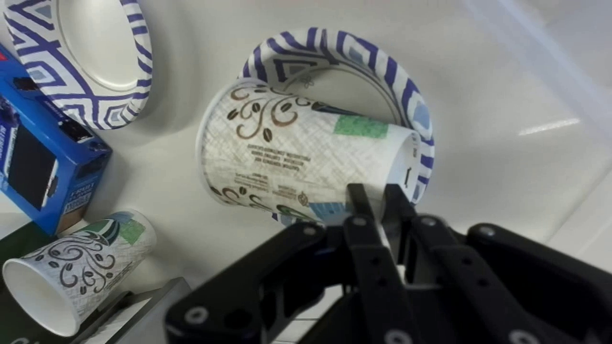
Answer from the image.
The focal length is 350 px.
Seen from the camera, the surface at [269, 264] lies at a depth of 102 mm.
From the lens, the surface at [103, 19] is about 299 mm away.
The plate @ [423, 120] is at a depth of 181 mm.
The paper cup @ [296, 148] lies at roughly 179 mm from the camera.
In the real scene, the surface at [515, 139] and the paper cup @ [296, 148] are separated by 144 mm, point to point.
